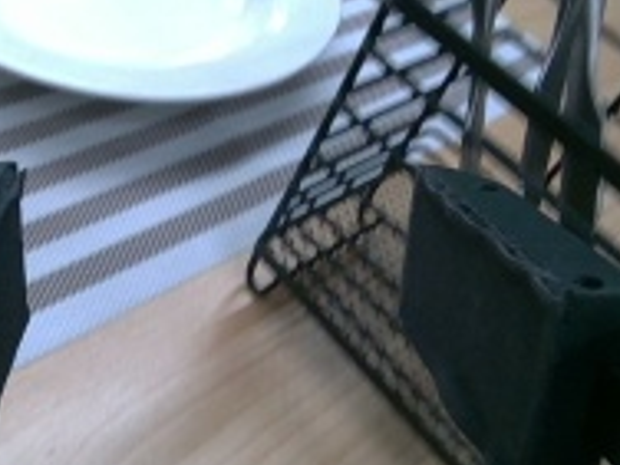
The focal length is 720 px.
Q1. So how far away from us is the utensils @ (582, 11) in this picture? In inches, please. Answer in a sentence.
A1. The utensils @ (582, 11) appears at a camera distance of 8.2in.

Q2. The spot at pixel (351, 186) nearer to the lens than the spot at pixel (473, 248)? True or false?
A2. False

Q3. Given the spot at pixel (371, 357) and the spot at pixel (28, 351), return the one farther from the camera. Answer in a sentence.
A3. Depth comparison of the spot at pixel (371, 357) and the spot at pixel (28, 351): the farther is the spot at pixel (371, 357).

